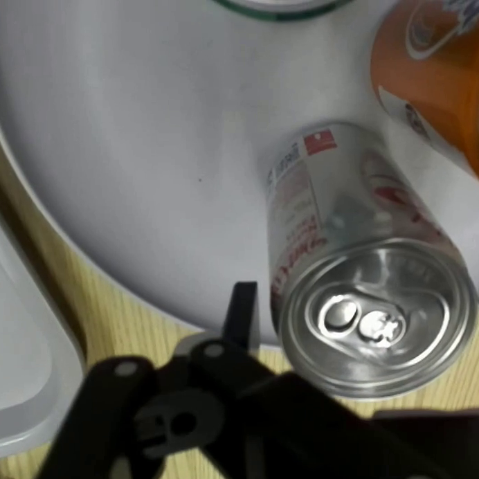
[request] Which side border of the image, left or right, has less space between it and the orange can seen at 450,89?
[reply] Right.
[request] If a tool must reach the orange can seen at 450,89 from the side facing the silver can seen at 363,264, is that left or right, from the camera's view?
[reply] Left.
